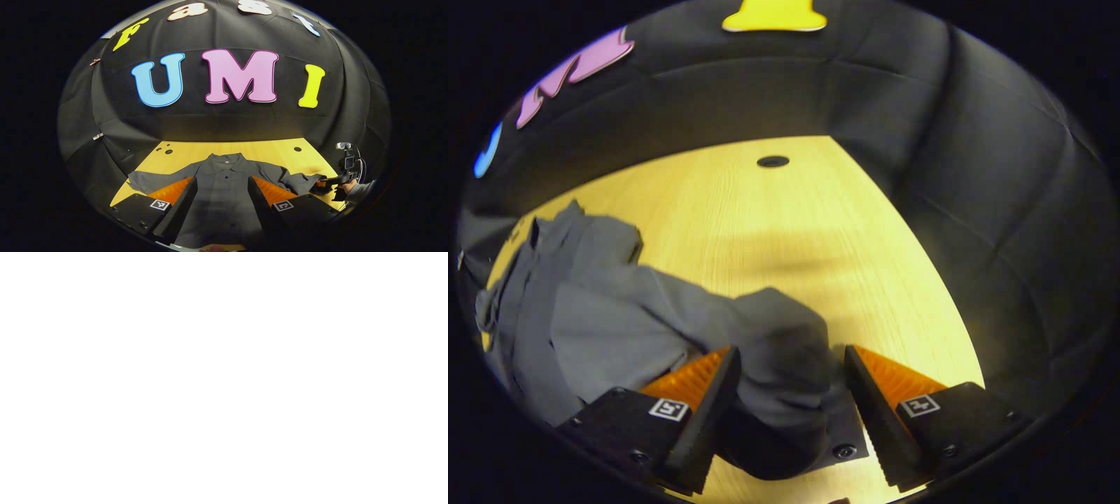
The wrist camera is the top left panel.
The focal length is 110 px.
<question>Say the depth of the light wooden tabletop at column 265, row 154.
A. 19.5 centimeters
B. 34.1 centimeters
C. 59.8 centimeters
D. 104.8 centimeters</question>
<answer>C</answer>
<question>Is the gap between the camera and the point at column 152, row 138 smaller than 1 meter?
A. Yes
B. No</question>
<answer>A</answer>
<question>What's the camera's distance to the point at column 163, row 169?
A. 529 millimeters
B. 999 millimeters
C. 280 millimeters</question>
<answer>A</answer>
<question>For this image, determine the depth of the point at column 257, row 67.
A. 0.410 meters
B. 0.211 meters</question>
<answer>A</answer>
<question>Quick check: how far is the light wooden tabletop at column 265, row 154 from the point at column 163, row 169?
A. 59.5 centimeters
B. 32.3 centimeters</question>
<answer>A</answer>
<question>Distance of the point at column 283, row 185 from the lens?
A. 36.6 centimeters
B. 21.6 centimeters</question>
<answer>A</answer>
